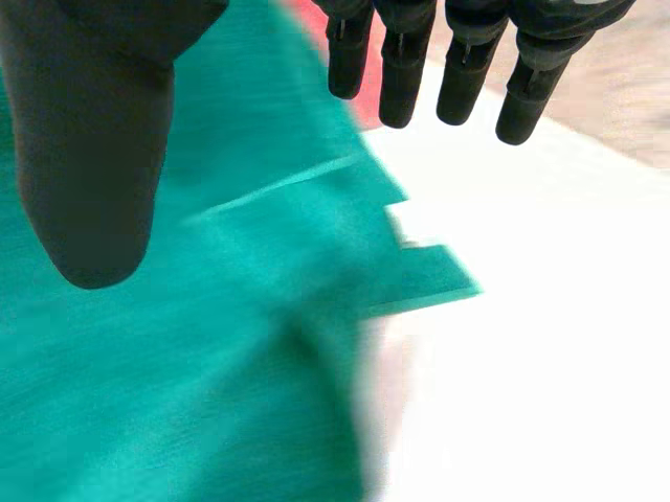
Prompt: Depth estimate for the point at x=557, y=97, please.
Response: About 61 cm

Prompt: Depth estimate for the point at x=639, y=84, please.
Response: About 55 cm

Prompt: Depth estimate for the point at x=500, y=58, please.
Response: About 64 cm

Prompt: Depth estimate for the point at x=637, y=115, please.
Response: About 56 cm

